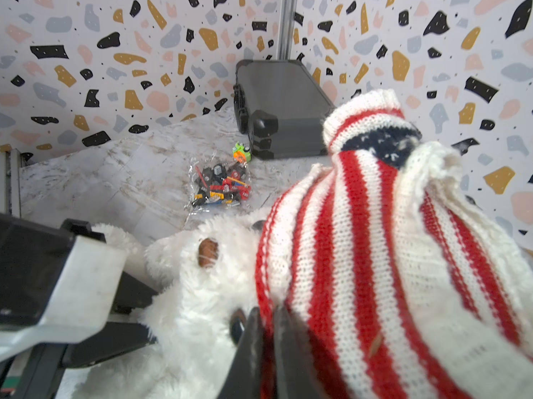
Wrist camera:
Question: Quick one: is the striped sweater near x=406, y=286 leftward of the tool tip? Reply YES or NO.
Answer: NO

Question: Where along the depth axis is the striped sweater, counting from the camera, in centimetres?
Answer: 8.2 cm

